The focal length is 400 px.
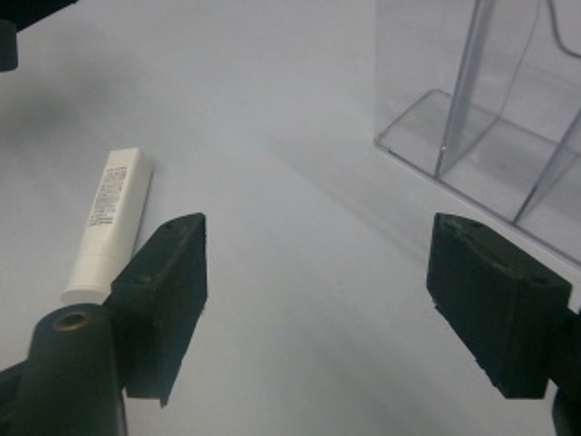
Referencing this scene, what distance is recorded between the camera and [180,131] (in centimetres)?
25.2

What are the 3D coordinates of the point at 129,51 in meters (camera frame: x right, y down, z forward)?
(-0.130, -0.134, 0.315)

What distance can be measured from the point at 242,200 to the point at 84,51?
0.740 feet

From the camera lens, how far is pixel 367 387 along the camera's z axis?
0.154 meters

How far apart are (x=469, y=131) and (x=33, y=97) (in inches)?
12.19

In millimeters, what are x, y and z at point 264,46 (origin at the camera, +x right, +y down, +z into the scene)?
(-20, -127, 290)

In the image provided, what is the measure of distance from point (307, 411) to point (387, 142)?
0.143 metres

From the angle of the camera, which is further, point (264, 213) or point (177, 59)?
point (177, 59)

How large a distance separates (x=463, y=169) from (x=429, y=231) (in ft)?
0.122

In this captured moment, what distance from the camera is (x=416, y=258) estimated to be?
0.180 m

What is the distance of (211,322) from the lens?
0.583 feet

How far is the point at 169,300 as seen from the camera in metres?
0.072

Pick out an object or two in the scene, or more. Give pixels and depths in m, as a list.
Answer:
- light organizer (534, 137): 0.161 m
- tube (108, 222): 0.191 m

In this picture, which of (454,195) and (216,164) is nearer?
(454,195)

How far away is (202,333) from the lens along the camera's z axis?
175mm

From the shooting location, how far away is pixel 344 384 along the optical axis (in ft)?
0.511

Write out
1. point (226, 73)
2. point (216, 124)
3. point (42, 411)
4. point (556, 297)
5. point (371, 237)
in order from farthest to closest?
1. point (226, 73)
2. point (216, 124)
3. point (371, 237)
4. point (556, 297)
5. point (42, 411)

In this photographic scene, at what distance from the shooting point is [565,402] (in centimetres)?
6.4
